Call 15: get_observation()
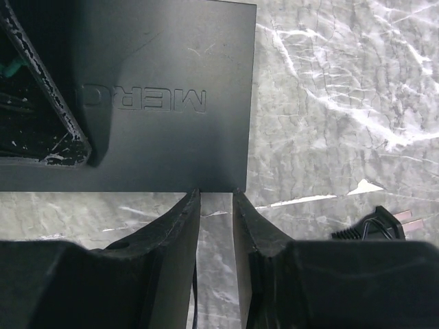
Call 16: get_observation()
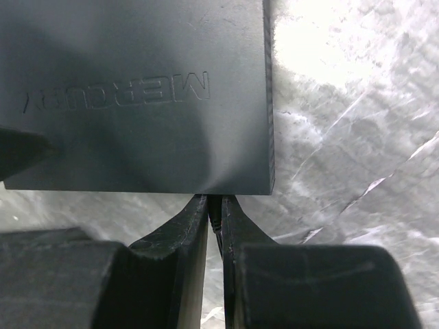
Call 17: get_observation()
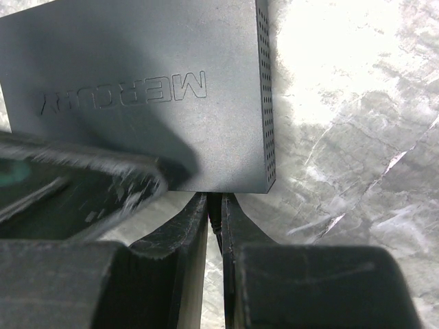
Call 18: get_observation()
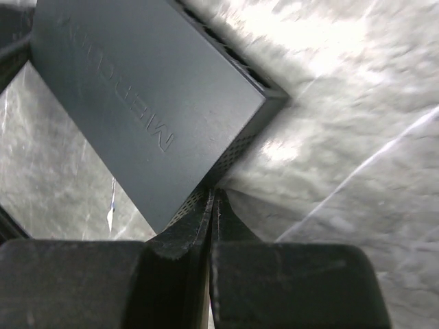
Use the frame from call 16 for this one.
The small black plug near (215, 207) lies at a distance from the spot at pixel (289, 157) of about 4.5 centimetres.
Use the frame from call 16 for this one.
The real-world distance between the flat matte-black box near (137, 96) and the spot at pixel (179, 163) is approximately 3.6 centimetres.
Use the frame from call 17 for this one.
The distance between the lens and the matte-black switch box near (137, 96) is 12.2 centimetres.
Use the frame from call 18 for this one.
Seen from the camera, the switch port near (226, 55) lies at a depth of 11.1 centimetres.
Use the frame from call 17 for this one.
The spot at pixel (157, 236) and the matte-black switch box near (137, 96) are 6.9 centimetres apart.
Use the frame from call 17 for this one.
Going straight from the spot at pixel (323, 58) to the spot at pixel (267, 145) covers 4.7 centimetres.
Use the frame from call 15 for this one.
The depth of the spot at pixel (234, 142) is 14.7 centimetres.
